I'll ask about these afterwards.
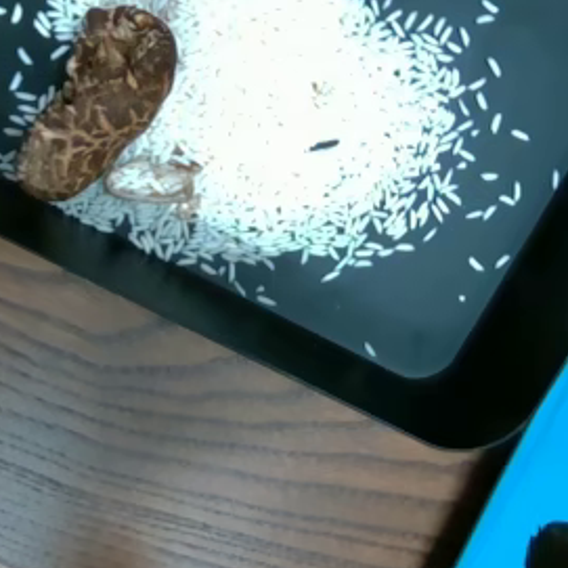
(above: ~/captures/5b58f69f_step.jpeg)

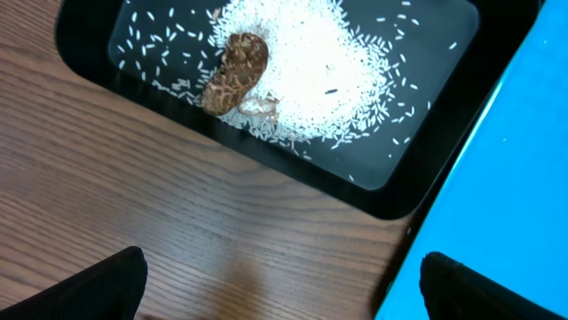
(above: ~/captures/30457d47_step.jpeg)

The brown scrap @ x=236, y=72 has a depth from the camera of 198mm.
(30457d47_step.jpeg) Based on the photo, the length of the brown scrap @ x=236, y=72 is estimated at 62mm.
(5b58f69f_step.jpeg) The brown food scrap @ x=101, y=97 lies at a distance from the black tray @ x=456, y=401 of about 158mm.
